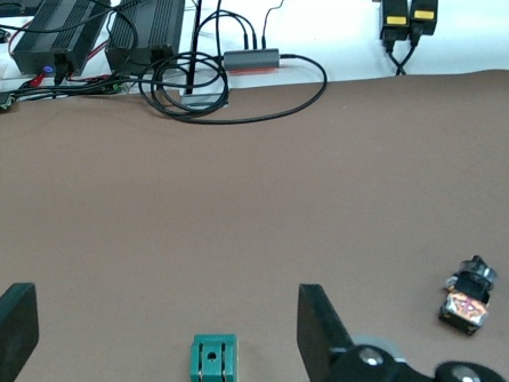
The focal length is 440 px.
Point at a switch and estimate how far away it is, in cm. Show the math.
Position in the image: (213, 375)
Edges: (191, 375), (236, 375)
Size in the image = 236 - 191 = 45 px
True size: about 4.2 cm
Distance from the camera = focal length * true size / size in the image = 440 * 4.2 / 45 = 41.1 cm
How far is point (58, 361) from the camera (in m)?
0.477
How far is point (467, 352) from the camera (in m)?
0.431
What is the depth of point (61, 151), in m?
0.689
